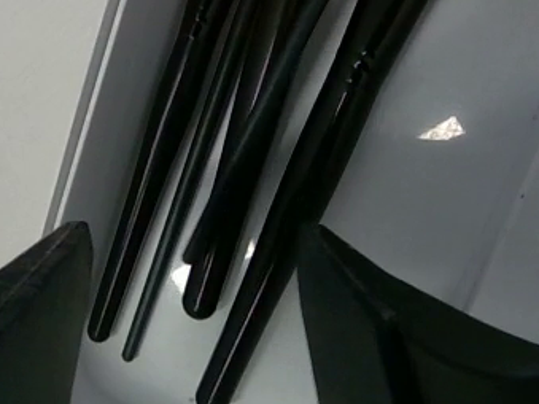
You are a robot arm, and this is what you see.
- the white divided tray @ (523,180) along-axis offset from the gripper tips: 13 mm
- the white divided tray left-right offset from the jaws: 82 mm to the right
